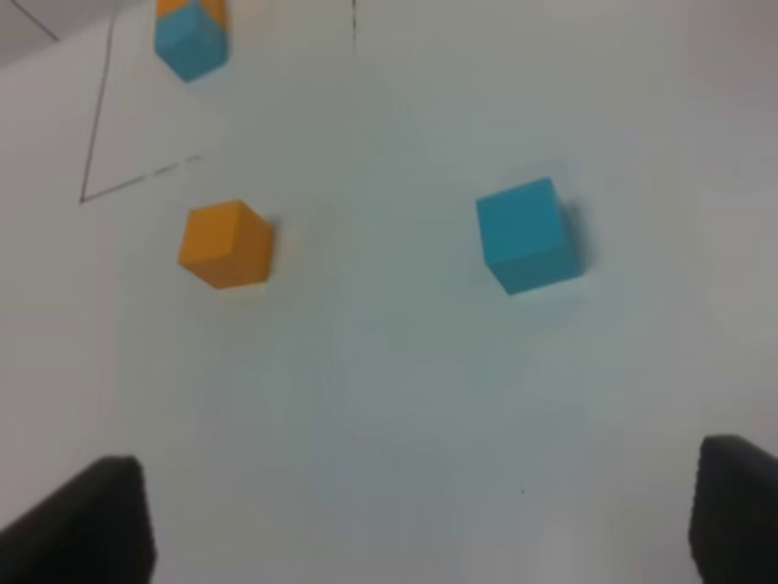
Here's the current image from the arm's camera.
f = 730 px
> If the cyan block at column 528, row 240 were pushed toward the left edge of the photo, would it get horizontally farther from the orange block at column 227, row 240?
no
> In a swap of the cyan block at column 528, row 240 and the orange block at column 227, row 240, is the orange block at column 227, row 240's trip across the image toward the left or right?
right
